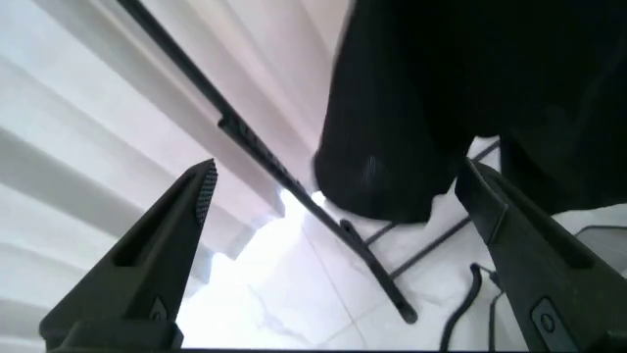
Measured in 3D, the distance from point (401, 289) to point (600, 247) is 0.512m.
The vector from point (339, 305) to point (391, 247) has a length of 0.253m.
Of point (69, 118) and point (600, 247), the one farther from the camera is point (69, 118).
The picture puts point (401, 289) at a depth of 0.980m.
